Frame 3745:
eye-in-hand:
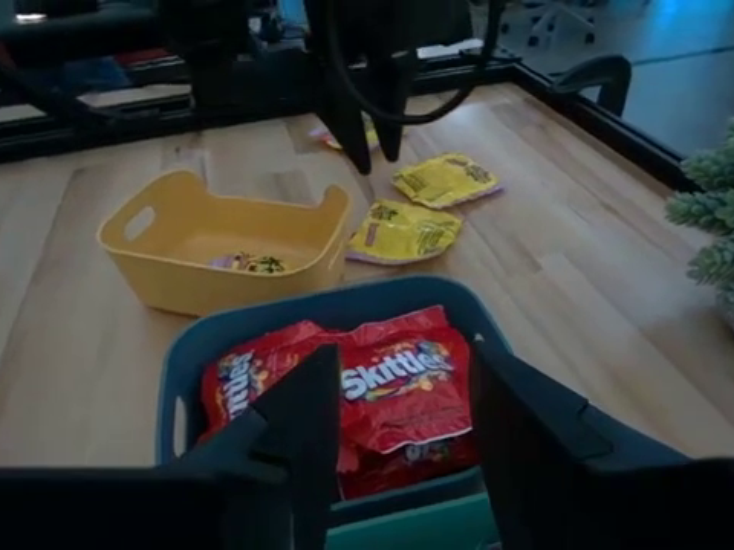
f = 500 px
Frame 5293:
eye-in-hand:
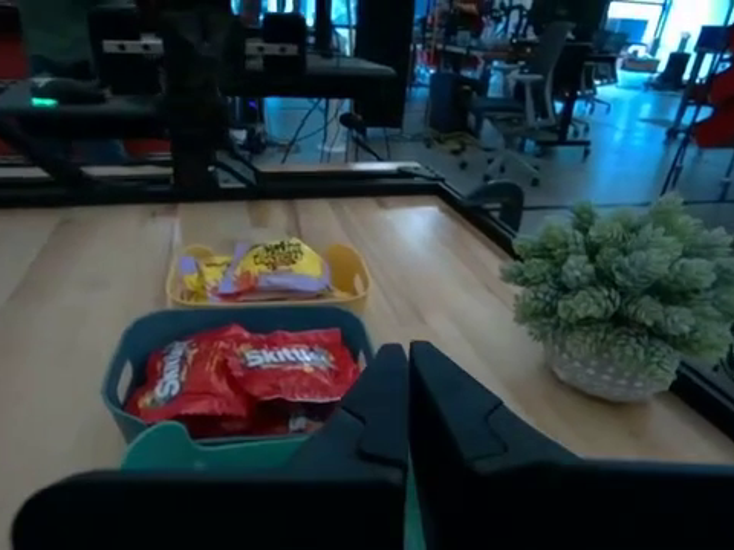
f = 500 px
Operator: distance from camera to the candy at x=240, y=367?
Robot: About 280 mm
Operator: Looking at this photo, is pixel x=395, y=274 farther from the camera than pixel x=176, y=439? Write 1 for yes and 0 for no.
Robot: 1
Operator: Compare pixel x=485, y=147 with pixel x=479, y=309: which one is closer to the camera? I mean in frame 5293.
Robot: Pixel x=479, y=309
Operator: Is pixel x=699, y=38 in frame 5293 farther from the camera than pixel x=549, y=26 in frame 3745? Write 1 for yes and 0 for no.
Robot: 1
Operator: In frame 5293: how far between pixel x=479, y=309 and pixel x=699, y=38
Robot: About 5338 mm
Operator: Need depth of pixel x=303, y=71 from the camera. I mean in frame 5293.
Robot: About 483 mm
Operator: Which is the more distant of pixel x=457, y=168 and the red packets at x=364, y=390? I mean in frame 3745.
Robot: Pixel x=457, y=168
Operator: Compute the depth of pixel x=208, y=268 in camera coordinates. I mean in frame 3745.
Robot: About 280 mm
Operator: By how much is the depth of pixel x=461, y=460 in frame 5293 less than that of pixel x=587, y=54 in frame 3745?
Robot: 3166 mm
